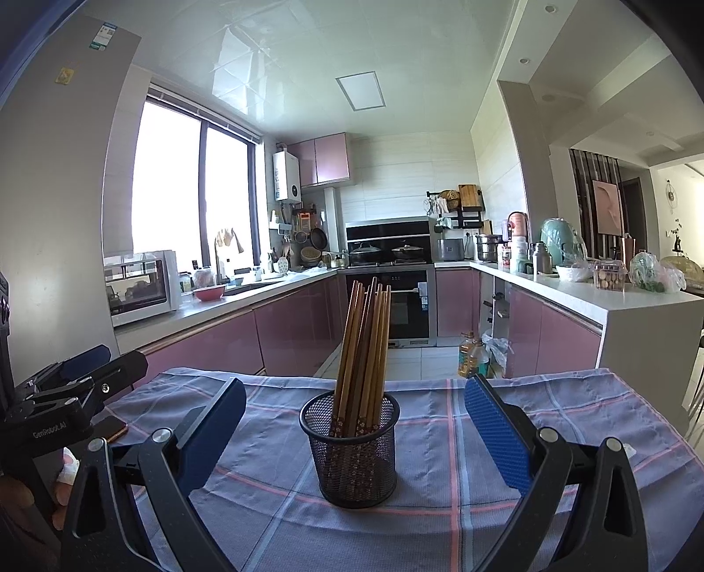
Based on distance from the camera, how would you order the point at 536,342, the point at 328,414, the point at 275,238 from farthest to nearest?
the point at 275,238 → the point at 536,342 → the point at 328,414

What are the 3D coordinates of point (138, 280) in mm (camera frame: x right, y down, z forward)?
(-788, -91, 763)

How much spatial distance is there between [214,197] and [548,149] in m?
2.564

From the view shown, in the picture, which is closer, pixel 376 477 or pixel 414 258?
pixel 376 477

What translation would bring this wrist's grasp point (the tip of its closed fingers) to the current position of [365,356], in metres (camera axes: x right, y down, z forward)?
(0.012, 0.016, 0.140)

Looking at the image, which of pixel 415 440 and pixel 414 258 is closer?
pixel 415 440

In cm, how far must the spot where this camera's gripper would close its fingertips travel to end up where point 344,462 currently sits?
12.6

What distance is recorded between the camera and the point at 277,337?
147.0 cm

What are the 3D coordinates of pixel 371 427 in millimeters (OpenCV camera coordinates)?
(18, 117, 239)

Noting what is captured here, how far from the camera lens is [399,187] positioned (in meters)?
2.805

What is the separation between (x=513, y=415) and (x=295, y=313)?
1.709 metres

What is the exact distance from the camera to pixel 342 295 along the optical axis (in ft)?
8.477

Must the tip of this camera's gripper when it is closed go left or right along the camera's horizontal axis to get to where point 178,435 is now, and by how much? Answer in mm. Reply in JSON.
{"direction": "left", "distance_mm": 57}

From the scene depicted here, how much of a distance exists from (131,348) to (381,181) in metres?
2.888

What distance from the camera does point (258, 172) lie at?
2.321 meters

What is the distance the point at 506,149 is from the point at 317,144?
198.1 cm

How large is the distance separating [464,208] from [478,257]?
32.47 inches

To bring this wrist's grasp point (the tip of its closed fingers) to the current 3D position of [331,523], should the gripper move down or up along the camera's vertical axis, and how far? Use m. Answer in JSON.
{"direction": "down", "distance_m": 0.172}

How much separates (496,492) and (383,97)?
256.6 centimetres

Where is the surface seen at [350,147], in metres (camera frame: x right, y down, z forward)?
(-0.021, -1.864, 2.819)

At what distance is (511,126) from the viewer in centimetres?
135.8

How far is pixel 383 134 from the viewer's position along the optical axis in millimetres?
2654

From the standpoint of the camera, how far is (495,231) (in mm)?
2315

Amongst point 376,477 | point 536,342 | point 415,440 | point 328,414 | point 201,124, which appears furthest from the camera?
point 201,124

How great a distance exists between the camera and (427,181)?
2.719 meters

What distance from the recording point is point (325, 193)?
2.934 meters

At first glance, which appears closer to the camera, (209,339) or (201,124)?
(209,339)
